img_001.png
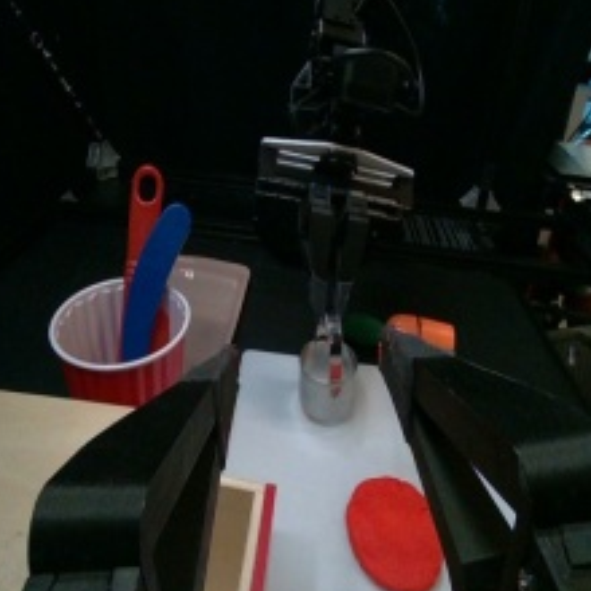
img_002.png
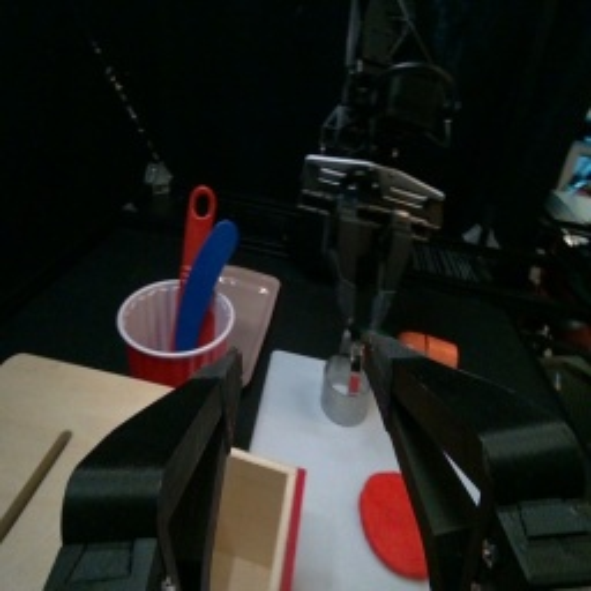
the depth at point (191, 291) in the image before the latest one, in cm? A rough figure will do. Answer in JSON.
{"estimate_cm": 57}
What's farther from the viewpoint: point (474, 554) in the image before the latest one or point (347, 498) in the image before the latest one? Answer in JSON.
{"estimate": "point (347, 498) in the image before the latest one"}
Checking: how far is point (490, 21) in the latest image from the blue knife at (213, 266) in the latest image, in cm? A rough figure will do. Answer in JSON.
{"estimate_cm": 79}
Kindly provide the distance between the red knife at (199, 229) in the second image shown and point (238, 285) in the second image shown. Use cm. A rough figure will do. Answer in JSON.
{"estimate_cm": 25}
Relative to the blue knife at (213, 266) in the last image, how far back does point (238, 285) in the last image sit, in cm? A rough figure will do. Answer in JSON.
{"estimate_cm": 26}
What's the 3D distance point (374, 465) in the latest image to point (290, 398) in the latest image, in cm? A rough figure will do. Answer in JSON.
{"estimate_cm": 11}
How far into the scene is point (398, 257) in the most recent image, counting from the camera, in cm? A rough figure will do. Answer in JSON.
{"estimate_cm": 33}
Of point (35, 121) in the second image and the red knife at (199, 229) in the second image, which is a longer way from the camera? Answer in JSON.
{"estimate": "point (35, 121) in the second image"}
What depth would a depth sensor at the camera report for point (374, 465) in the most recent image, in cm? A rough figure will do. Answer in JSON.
{"estimate_cm": 37}
